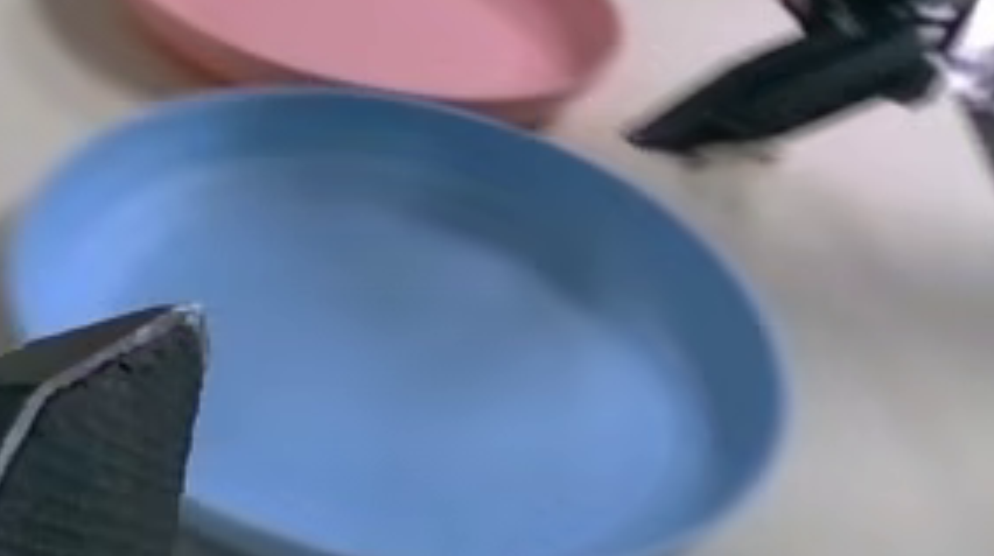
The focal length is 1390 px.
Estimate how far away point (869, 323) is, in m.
0.432
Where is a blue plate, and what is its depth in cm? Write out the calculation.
Pixel: (491, 389)
Edge pixels: (19, 223), (763, 471)
Apparent size = √((763 − 19)² + (471 − 223)²) = 784 px
Actual size ≈ 18.0 cm
Distance from the camera = focal length × actual size / apparent size = 1390 × 18.0 / 784 = 31.9 cm
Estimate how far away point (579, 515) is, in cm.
31.0
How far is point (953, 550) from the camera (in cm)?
34.8
